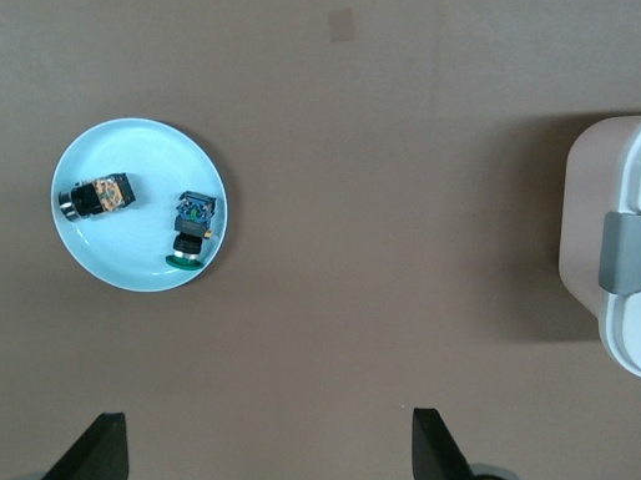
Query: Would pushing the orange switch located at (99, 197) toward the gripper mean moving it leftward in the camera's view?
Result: No
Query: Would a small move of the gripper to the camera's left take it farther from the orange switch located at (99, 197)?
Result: No
